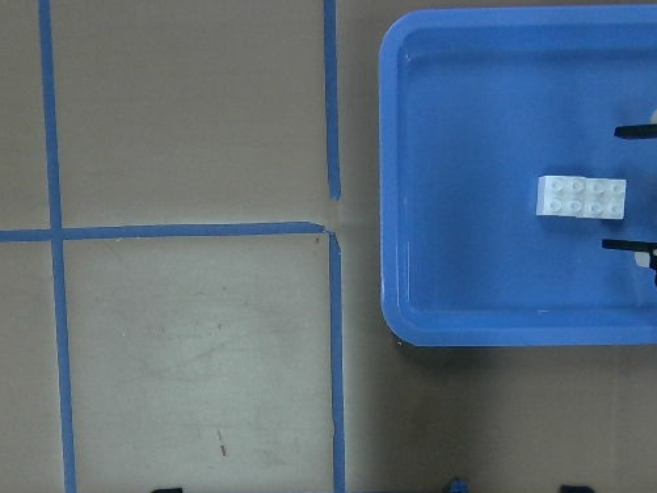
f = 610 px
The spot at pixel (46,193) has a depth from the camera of 53.5 centimeters.
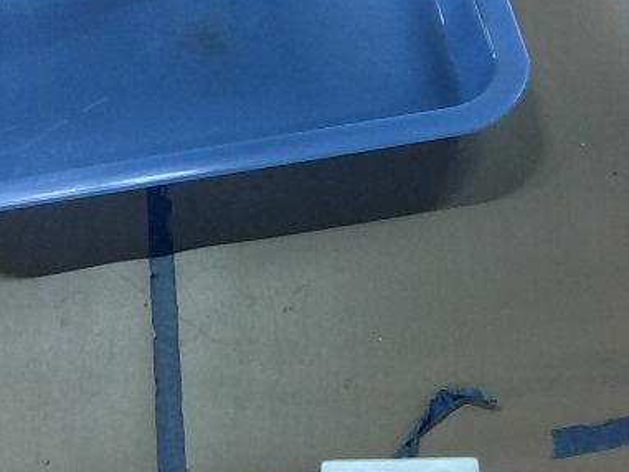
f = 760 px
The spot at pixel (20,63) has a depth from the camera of 38.3 centimeters.
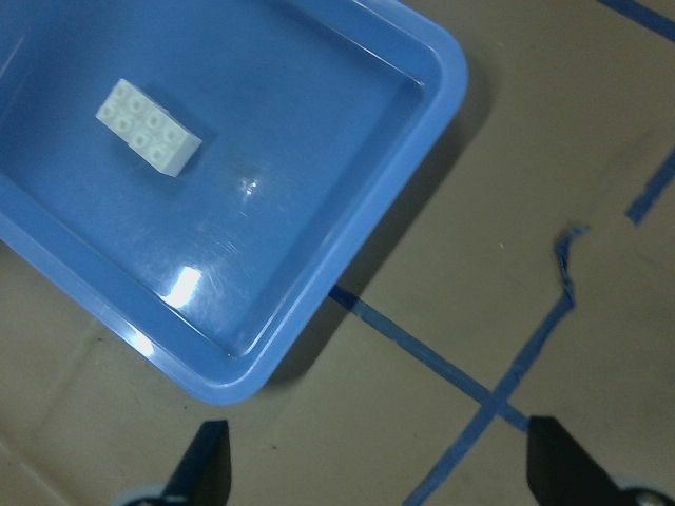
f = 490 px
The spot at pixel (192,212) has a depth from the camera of 33.7 centimeters.
